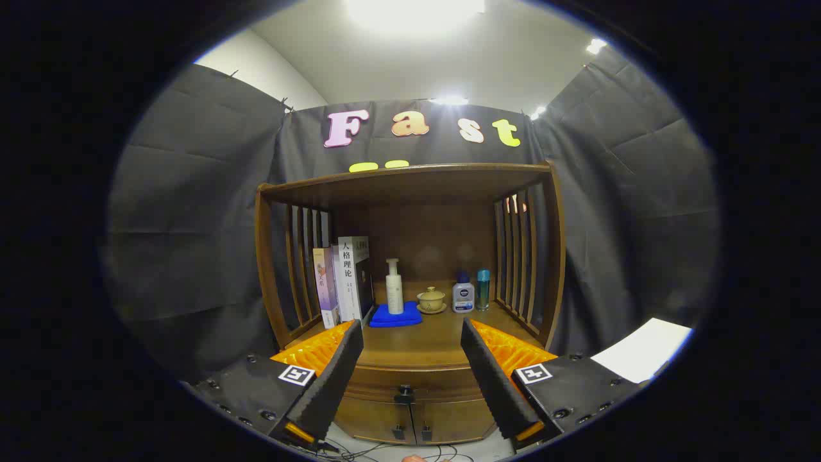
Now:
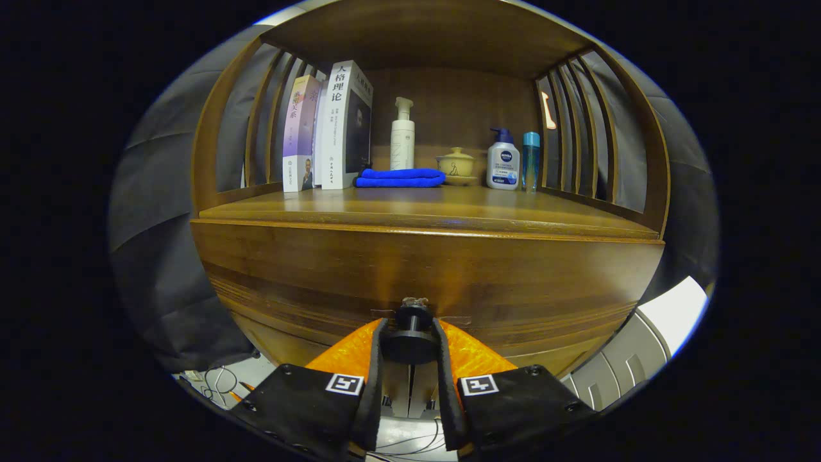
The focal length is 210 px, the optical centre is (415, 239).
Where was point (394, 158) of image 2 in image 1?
[390, 303]
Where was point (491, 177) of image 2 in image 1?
[455, 307]
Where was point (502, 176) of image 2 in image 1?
[462, 306]
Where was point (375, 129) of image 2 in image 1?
[374, 270]
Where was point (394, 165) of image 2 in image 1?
[390, 307]
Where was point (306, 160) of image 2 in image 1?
[335, 309]
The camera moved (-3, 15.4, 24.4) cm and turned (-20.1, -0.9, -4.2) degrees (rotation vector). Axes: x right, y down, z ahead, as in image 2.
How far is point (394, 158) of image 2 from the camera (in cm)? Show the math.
Match in image 1: (390, 303)
Lens distortion: too large to triangulate
Depth by eye ≈ 34.3 cm
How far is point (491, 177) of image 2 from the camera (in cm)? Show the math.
Match in image 1: (455, 307)
Lens distortion: too large to triangulate
Depth by eye ≈ 36.2 cm
